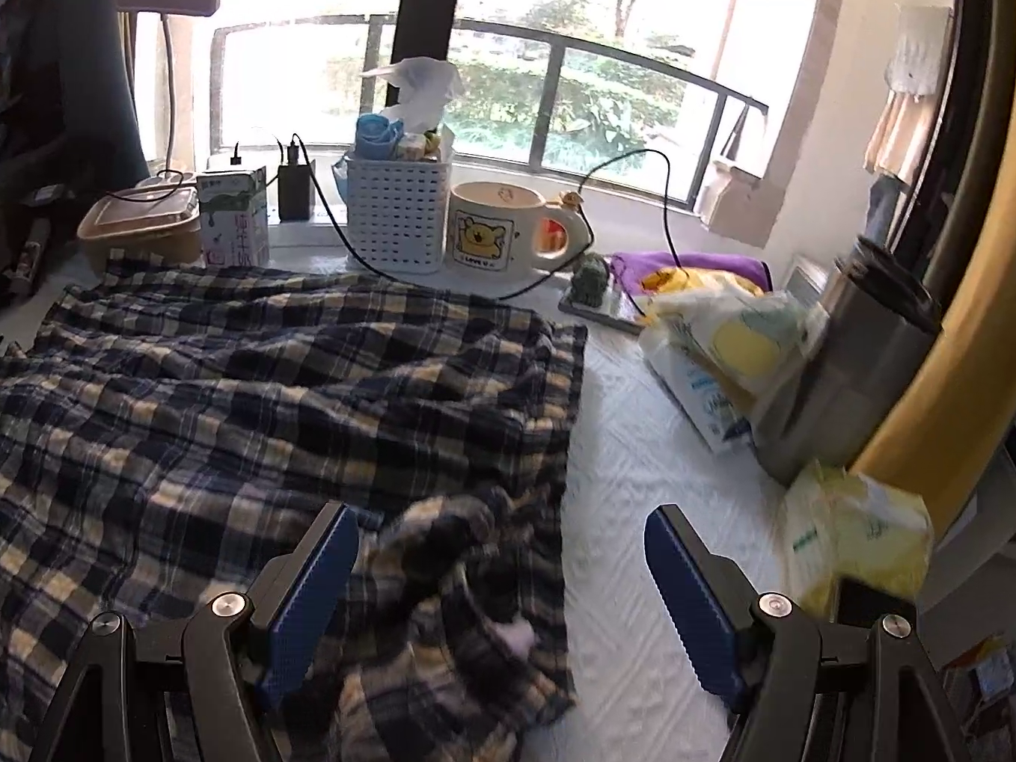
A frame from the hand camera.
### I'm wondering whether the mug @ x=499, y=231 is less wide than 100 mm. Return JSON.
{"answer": false}

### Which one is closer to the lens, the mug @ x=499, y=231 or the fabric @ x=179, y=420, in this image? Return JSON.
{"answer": "fabric"}

